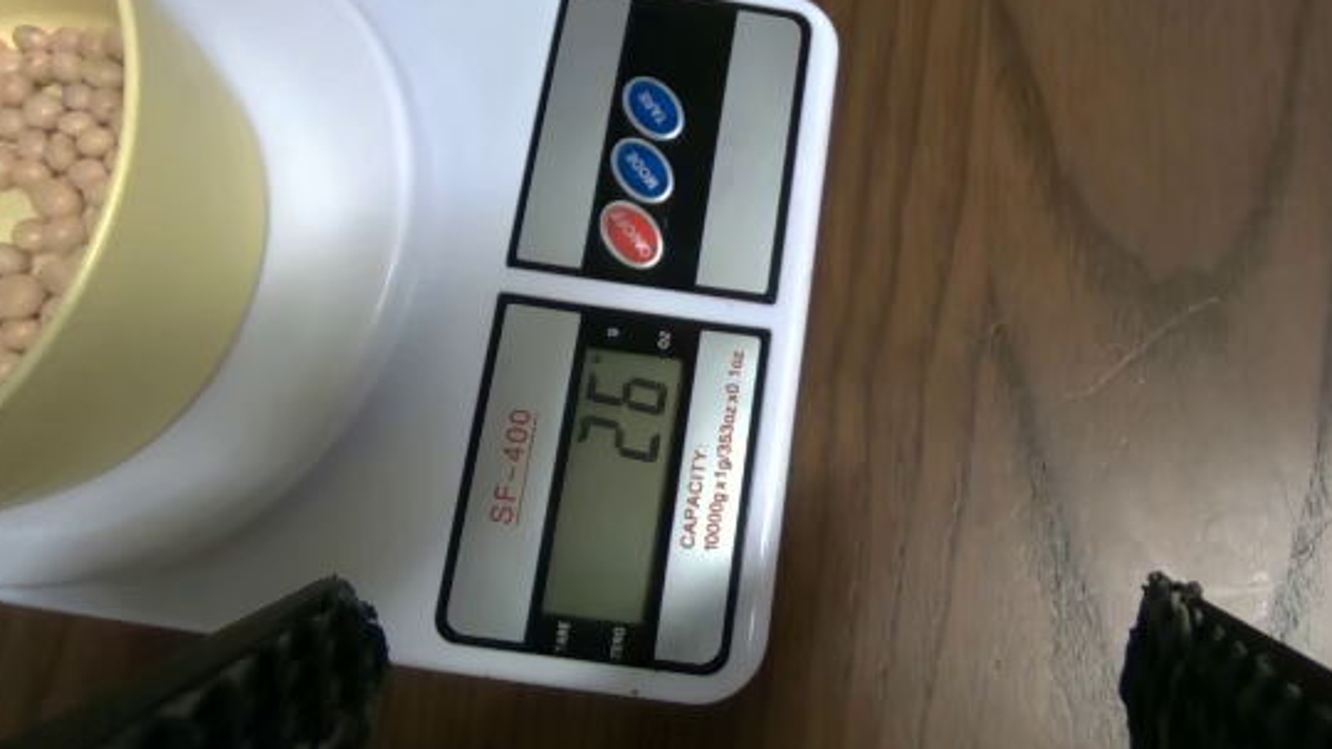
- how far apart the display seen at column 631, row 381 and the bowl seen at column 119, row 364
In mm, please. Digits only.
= 81
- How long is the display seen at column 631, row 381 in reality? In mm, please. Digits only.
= 52
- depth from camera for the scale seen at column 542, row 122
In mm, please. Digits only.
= 171
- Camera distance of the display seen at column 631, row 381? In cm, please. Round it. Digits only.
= 16
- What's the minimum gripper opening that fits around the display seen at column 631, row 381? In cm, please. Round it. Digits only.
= 2
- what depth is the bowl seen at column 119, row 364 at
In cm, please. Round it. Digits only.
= 11
